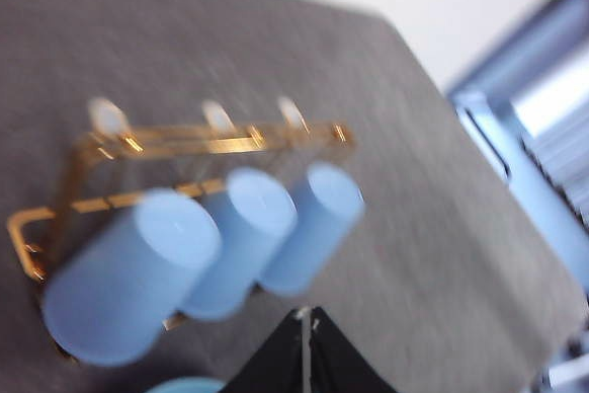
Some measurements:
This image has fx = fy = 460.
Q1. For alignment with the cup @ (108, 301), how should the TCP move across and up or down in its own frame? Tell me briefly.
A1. Go 12 cm left and 8 cm down.

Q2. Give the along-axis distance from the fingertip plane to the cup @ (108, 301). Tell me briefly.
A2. 14 cm forward.

